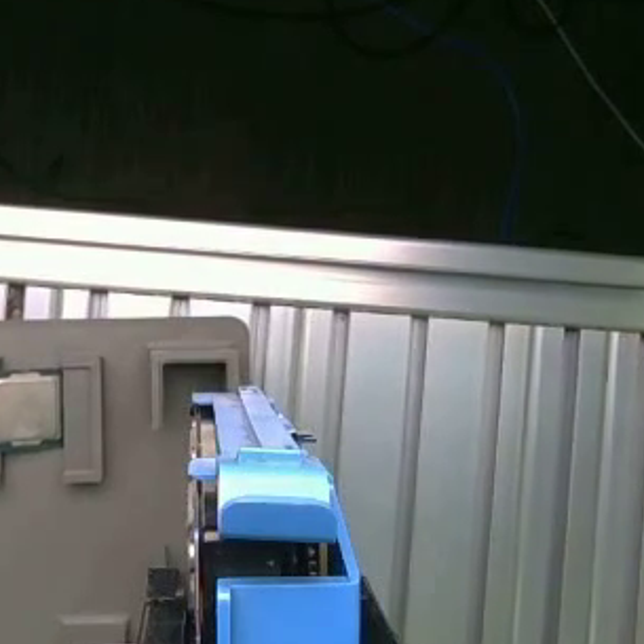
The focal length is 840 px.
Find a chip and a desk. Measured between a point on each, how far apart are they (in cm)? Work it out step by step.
Chip: pixel (20, 408), depth: about 38.9 cm
Desk: pixel (552, 484), depth: about 42.1 cm
Difference in the image plane: about 26.5 cm
Depth difference = 42.1 - 38.9 = 3.2 cm
Straight-line distance = sqrt(difference in the image plane^2 + depth difference^2) = sqrt(26.5^2 + 3.2^2) = 26.7 cm
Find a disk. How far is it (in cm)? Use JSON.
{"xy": [269, 493], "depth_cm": 13.2}
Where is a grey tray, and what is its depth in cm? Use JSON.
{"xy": [47, 590], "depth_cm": 39.6}
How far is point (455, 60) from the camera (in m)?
1.279
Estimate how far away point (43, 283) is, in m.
0.408
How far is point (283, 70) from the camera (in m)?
1.263
